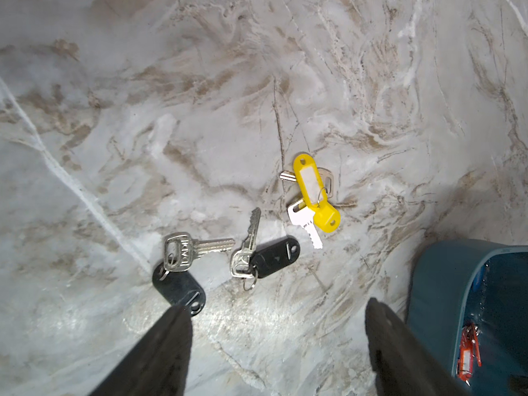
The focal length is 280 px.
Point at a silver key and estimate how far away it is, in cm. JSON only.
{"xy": [184, 248], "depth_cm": 20.5}
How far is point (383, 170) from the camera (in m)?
0.28
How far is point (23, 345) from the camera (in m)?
0.17
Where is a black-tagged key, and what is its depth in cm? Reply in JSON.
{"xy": [179, 287], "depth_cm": 20.5}
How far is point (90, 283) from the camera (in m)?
0.18
